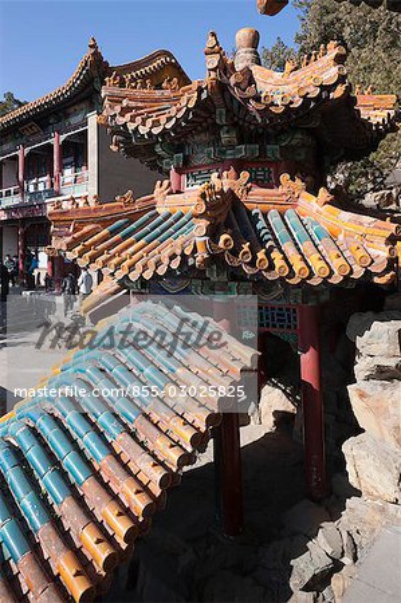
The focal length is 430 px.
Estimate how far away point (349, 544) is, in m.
4.039
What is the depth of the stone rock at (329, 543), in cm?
412.3
